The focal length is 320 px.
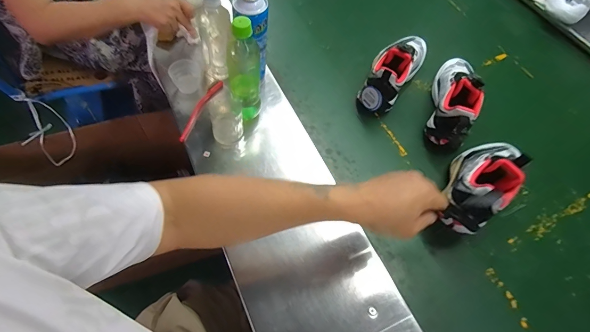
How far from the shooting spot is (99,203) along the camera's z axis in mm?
282

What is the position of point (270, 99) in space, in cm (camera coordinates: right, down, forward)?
(-5.5, -14.5, 70.6)

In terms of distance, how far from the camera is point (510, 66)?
0.861 m

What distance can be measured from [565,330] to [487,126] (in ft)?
1.346

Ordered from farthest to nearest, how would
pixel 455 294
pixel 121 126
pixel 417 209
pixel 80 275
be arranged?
pixel 121 126
pixel 455 294
pixel 417 209
pixel 80 275

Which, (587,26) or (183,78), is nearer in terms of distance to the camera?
(183,78)

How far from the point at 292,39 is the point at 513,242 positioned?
654 millimetres

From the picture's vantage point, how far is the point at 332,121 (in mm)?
726

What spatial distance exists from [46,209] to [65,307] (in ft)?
0.262

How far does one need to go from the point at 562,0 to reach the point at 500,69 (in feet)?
0.872

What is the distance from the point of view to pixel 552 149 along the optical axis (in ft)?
2.449

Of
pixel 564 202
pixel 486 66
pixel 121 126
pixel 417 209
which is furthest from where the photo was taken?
pixel 121 126

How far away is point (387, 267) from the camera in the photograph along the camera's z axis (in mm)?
577

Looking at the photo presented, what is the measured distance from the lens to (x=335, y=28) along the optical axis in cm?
86.8

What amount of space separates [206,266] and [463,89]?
95.7 centimetres

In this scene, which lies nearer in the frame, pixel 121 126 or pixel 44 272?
pixel 44 272

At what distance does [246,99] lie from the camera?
2.005 feet

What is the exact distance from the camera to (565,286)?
1.949 feet

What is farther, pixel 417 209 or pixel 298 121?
pixel 298 121

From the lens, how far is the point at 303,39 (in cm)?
84.6

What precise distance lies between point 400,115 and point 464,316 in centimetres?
41.6

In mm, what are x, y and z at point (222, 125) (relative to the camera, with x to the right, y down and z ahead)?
(-147, -81, 643)

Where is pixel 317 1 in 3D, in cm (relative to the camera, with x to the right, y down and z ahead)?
(5.7, -45.2, 90.4)
